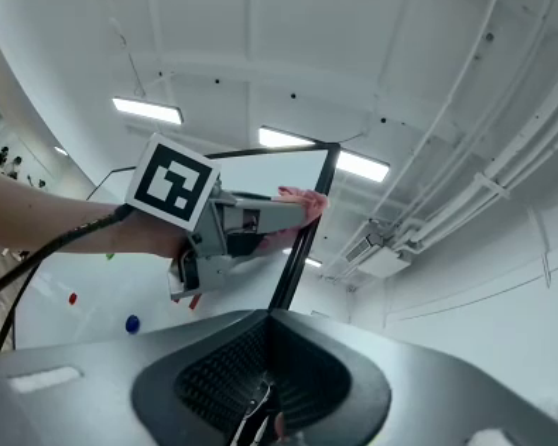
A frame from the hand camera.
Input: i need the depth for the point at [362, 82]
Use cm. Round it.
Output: 191
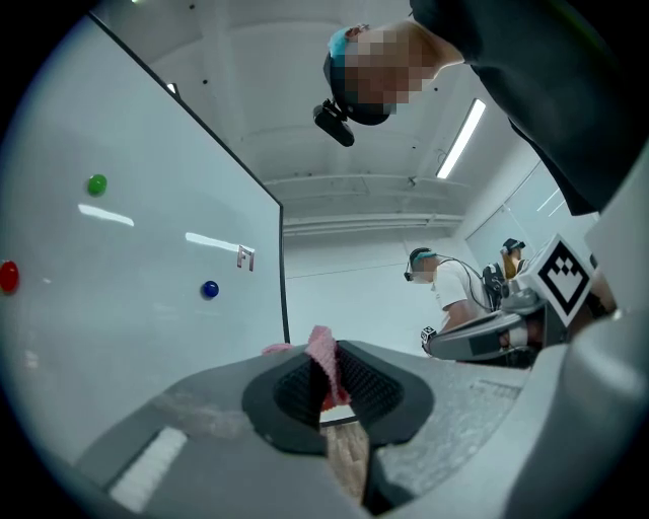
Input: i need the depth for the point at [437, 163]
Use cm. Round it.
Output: 219
